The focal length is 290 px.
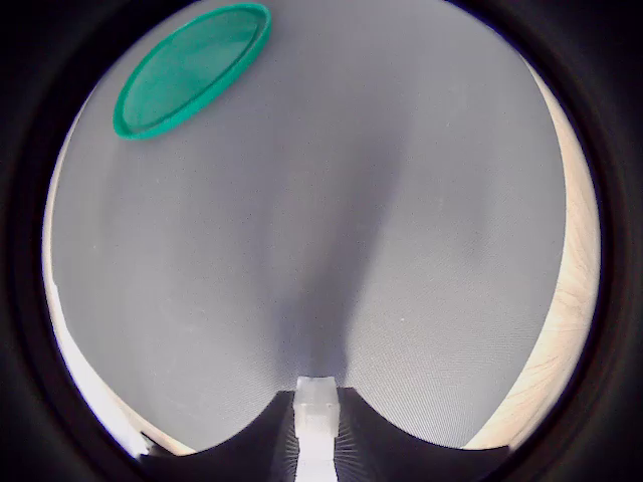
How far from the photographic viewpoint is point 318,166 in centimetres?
7.7

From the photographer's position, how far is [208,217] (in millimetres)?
80

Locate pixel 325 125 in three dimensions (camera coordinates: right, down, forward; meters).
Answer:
(0.000, -0.036, 0.075)

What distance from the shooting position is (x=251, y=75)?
0.073 meters

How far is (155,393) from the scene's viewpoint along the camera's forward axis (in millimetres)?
91

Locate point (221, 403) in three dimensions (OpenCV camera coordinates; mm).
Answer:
(-41, 62, 89)

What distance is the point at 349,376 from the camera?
0.279ft

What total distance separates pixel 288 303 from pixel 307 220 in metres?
0.025

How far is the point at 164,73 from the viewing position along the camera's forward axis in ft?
0.228

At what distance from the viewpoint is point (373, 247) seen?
0.080 m

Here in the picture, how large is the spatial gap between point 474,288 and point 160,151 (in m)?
0.119

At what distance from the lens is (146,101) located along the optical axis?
71 mm

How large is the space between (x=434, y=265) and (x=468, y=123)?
2.02 inches

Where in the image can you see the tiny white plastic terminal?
[316,405]

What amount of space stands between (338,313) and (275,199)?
0.123ft
